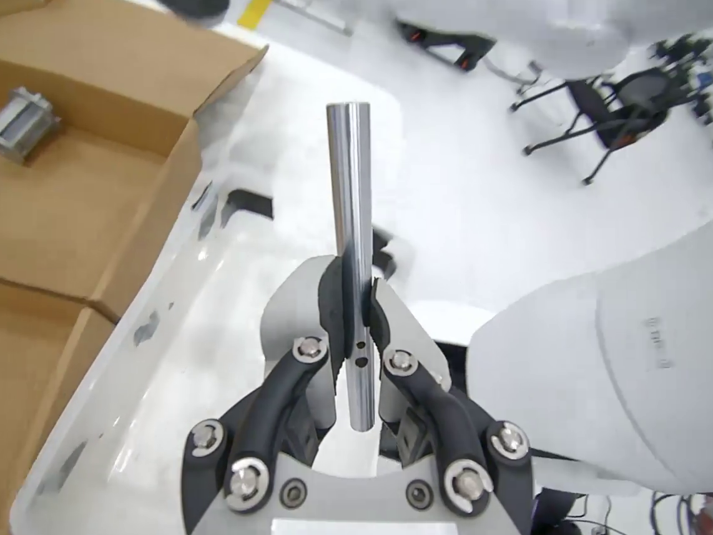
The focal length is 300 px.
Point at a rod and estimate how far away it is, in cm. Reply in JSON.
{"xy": [348, 120], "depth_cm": 10.0}
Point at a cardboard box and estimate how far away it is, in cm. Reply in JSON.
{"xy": [70, 230], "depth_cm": 28.2}
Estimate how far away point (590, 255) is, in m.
1.834
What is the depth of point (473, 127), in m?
1.900
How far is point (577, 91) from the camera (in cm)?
180.9
